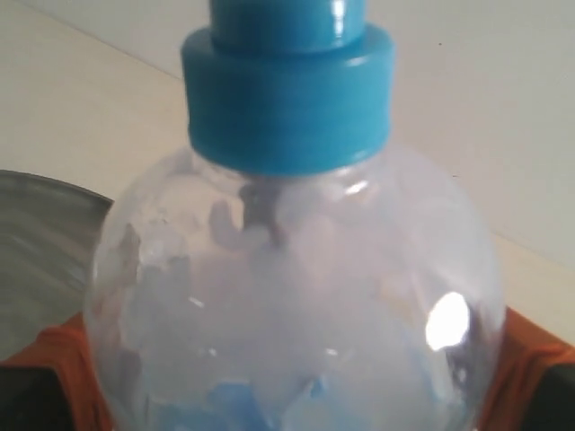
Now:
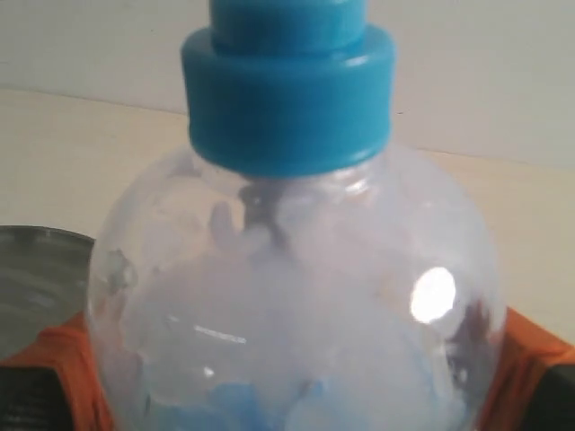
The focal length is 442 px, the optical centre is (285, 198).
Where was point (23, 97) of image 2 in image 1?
[58, 31]
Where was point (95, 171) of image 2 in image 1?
[132, 139]
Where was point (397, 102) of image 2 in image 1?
[440, 161]
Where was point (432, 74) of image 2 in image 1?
[484, 146]
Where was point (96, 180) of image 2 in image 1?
[132, 149]
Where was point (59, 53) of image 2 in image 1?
[116, 0]
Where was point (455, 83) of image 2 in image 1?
[501, 161]
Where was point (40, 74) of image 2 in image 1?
[85, 13]
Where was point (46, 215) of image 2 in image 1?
[76, 173]
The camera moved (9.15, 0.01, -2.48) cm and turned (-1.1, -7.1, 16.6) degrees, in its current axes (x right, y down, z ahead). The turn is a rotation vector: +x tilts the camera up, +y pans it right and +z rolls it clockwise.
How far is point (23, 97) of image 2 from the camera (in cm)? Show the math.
Same point in image 1: (58, 31)
Lens distortion: small
With the camera's turn undone = (58, 31) rotated by (1.1, 7.1, -16.6) degrees = (85, 92)
Shift in x = 85 - 23 = 62 px
Pixels from centre = 85 - 285 = -200 px
Depth = (focal length * move right - pixels from centre * move ahead) / shift = (442 * 9.15 - (-200) * (-2.48)) / 62 = (4044.3 - 496) / 62 = 3548.3 / 62 = 57.2 cm
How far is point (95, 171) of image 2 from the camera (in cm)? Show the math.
Same point in image 1: (132, 139)
Lens distortion: small
With the camera's turn undone = (132, 139) rotated by (1.1, 7.1, -16.6) degrees = (179, 170)
Shift in x = 179 - 95 = 84 px
Pixels from centre = 179 - 285 = -106 px
Depth = (focal length * move right - pixels from centre * move ahead) / shift = (442 * 9.15 - (-106) * (-2.48)) / 84 = (4044.3 - 262.88) / 84 = 3781.42 / 84 = 45.0 cm
